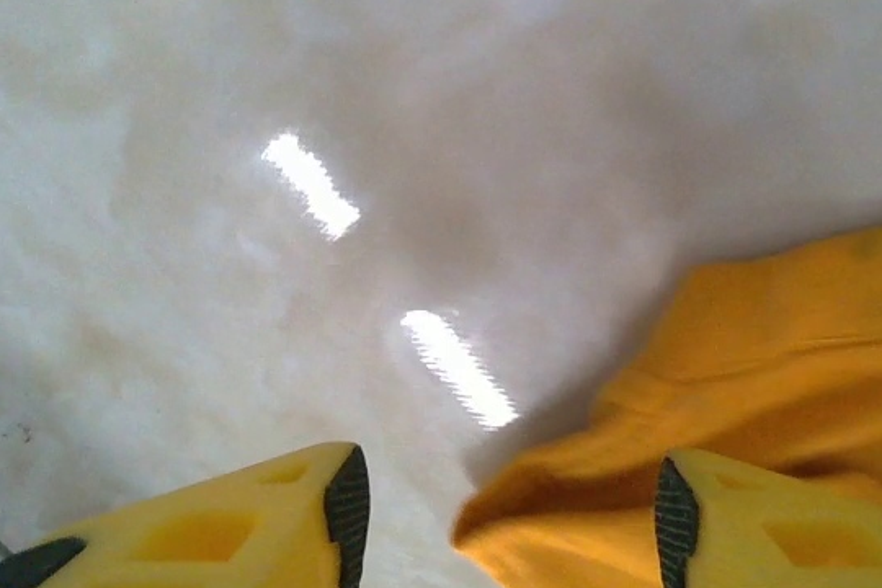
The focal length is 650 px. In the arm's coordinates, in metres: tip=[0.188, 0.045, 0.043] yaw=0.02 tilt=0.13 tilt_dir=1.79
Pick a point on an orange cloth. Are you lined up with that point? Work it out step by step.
Orange cloth: at (864, 361)
Where the gripper would land: (517, 360)
Offset right in the image ≈ 0.062 m
Offset up in the image ≈ 0.006 m
Image right, in the arm's axes = (cos(yaw), sin(yaw)) = (cos(0.02), sin(0.02)) = (1.000, 0.020)
Image up, in the arm's axes = (-sin(yaw), cos(yaw)) = (-0.020, 1.000)
Move = offset right × image right + offset up × image up = 0.062 × (1.000, 0.020) + 0.006 × (-0.020, 1.000) = (0.062, 0.007) m
Goal = tip + move = (0.188, 0.045) + (0.062, 0.007) = (0.250, 0.052) m
Distance to move = √(0.062² + 0.007²) = 0.062 m
Lined up (within 0.02 m)? 0.062 ≥ 0.02, so no
